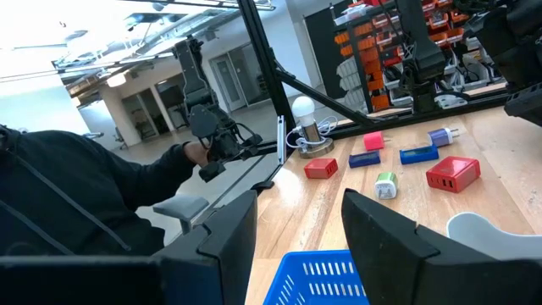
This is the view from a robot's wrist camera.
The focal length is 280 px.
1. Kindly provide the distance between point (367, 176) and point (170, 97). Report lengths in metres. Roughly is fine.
They're about 4.62 m apart.
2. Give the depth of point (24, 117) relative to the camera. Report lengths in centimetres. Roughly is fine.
Approximately 372 cm.
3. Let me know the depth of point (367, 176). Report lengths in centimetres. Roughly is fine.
Close to 51 cm.
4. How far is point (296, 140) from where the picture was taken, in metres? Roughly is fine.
It's 0.74 m away.
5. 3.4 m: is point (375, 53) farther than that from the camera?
No.
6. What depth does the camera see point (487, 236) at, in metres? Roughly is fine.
Estimated at 0.23 m.
